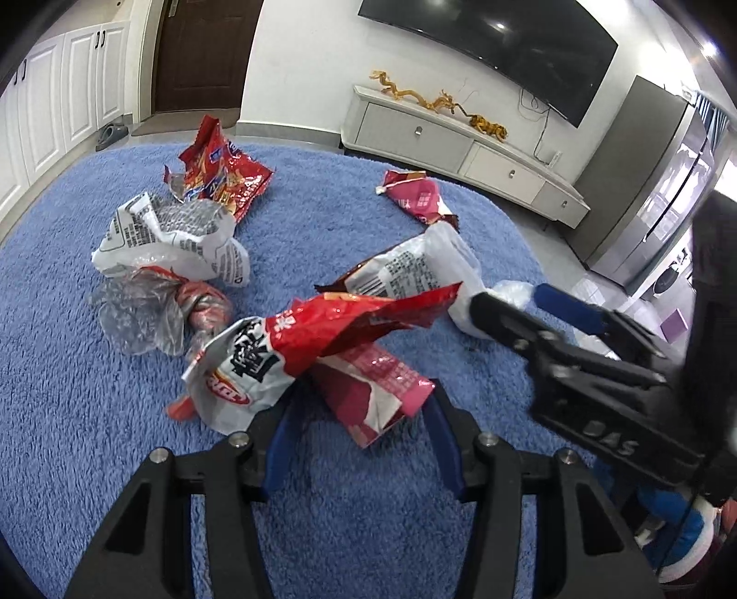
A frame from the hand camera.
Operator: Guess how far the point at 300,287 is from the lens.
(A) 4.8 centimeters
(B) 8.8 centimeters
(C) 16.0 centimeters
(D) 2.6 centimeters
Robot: C
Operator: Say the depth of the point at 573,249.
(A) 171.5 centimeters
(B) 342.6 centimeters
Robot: A
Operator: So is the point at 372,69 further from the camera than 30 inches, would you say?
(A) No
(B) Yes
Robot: B
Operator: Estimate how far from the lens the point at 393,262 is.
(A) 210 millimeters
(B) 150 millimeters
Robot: B
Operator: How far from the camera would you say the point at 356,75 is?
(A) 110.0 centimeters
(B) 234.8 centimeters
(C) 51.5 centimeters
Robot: A
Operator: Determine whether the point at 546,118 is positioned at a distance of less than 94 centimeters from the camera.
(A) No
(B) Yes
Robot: A
